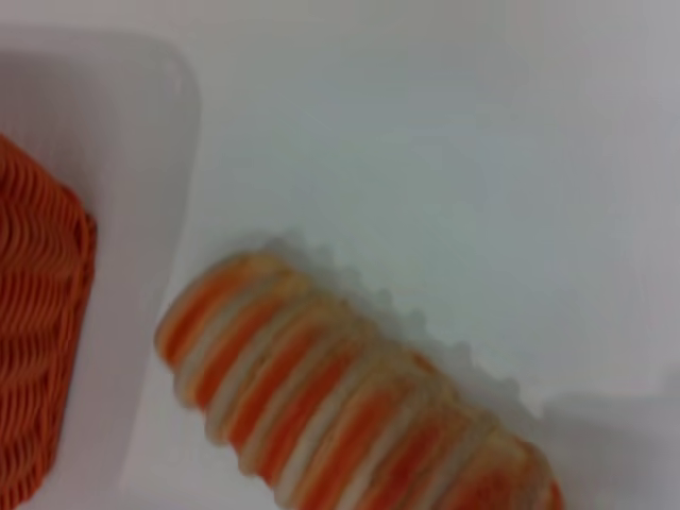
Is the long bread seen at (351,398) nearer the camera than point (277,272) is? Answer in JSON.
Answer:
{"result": true}
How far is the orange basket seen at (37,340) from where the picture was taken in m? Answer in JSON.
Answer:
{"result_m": 0.242}
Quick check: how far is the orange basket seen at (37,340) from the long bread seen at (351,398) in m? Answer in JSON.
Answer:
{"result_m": 0.131}
